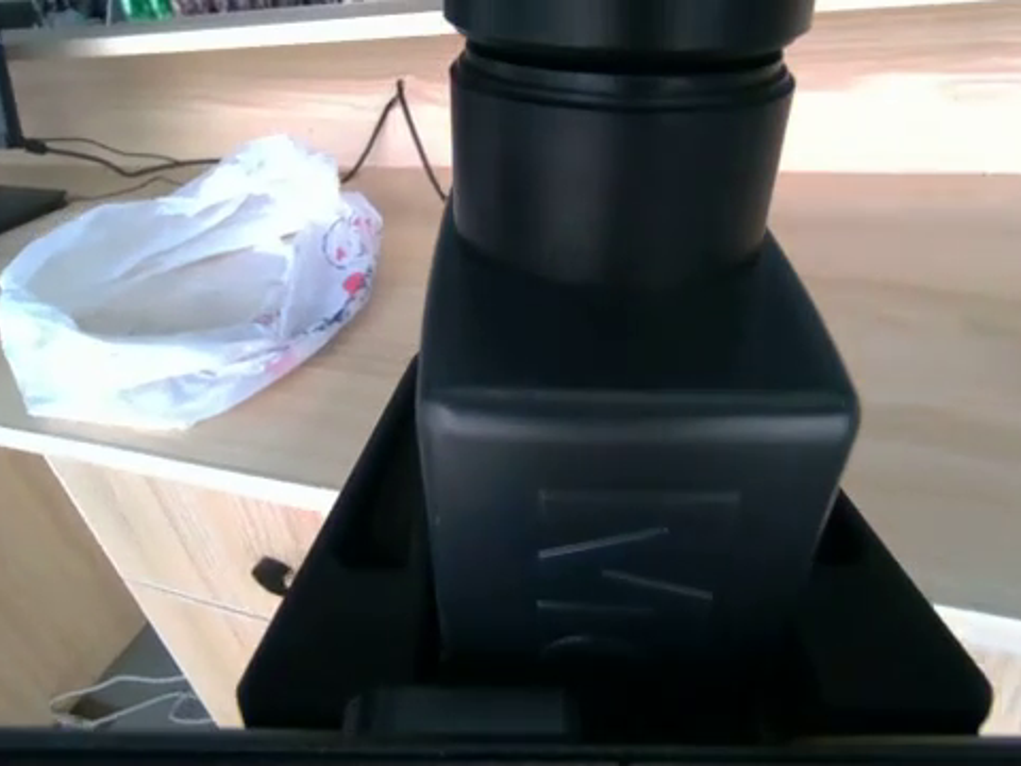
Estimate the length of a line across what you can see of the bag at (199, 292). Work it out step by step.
Real size ≈ 30.1 cm
Opposite edges: (13, 371), (380, 217)
Apparent size = sqrt((380 - 13)^2 + (371 - 217)^2) = 398 px
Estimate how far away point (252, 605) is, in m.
0.498
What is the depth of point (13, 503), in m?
1.207
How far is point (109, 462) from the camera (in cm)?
44.0
